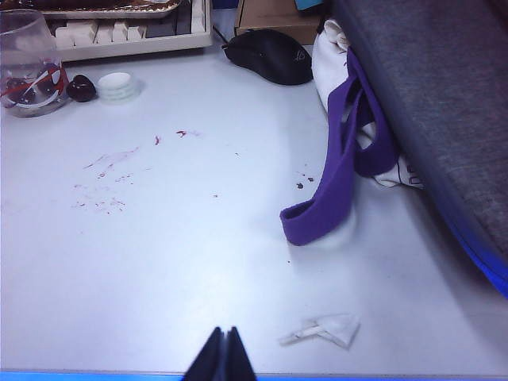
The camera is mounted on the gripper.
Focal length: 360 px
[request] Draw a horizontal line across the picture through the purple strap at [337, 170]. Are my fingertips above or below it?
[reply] In the picture, the fingertips are below the purple strap at [337, 170].
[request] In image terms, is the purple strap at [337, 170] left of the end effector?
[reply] No.
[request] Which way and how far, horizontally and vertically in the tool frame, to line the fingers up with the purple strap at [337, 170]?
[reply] It's 6 cm right and 3 cm down.
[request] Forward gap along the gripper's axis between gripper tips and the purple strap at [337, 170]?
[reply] Around 15 cm forward.
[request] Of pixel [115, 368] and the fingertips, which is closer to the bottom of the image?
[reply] Pixel [115, 368] is closer to the bottom edge than the fingertips.
